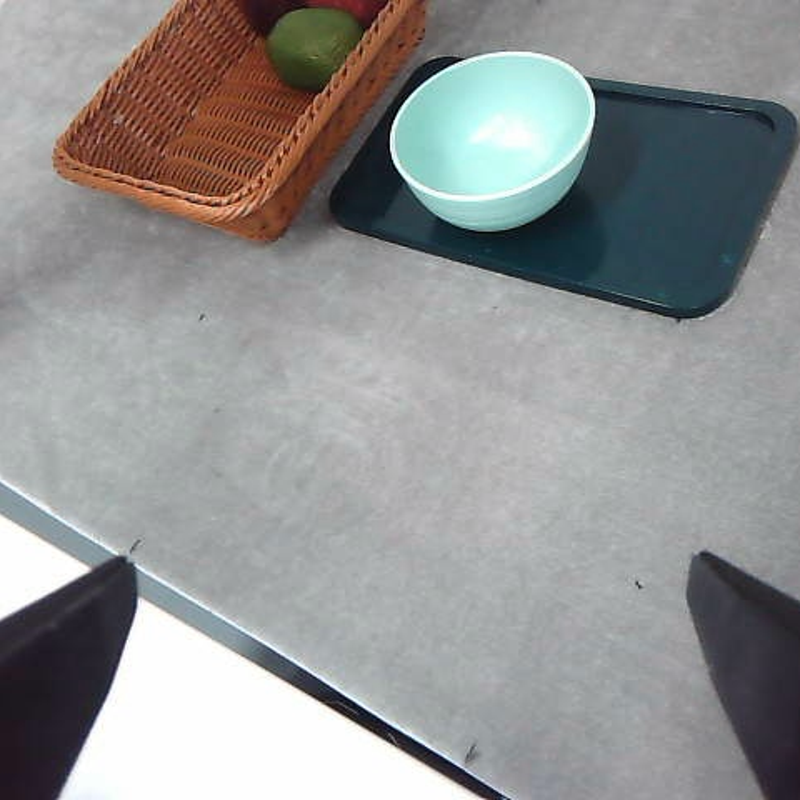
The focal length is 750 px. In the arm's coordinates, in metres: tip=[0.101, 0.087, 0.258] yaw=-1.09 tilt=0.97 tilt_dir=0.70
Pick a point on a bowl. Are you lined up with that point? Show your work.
Bowl: pixel (492, 134)
Spot straight below the gripper: (583, 764)
Offset right in the picture ≈ -0.012 m
Offset up in the picture ≈ 0.366 m
Picture right, in the arm's axes = (cos(yaw), sin(yaw)) = (cos(-1.09), sin(-1.09)) = (0.462, -0.887)
Picture up, in the arm's axes = (-sin(yaw), cos(yaw)) = (0.887, 0.462)
Move = offset right * picture right + offset up * picture up = -0.012 * (0.462, -0.887) + 0.366 * (0.887, 0.462) = (0.319, 0.180) m
Target = tip + move = (0.101, 0.087) + (0.319, 0.180) = (0.420, 0.267) m
Distance to move = sqrt(0.319^2 + 0.180^2) = 0.366 m
Lined up (within 0.02 m)? 0.366 >= 0.02, so no
